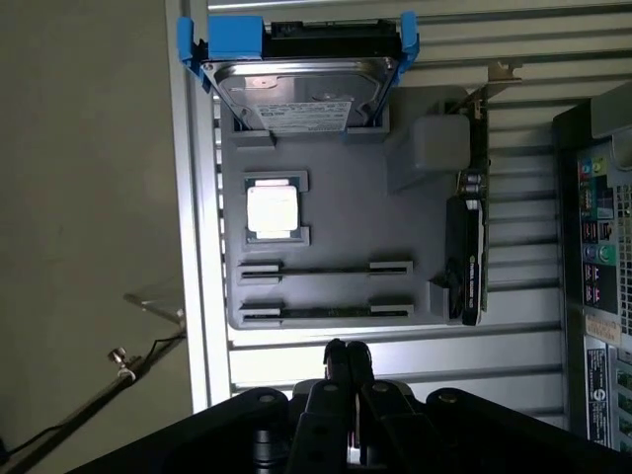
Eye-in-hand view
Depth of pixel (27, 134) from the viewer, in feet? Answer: 4.1 ft
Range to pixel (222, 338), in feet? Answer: 1.1 ft
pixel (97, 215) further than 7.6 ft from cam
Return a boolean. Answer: false
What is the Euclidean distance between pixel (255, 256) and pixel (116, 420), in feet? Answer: 4.1 ft
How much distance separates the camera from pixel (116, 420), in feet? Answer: 4.1 ft
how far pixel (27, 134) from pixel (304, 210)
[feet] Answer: 4.4 ft
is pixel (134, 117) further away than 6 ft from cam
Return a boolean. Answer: false
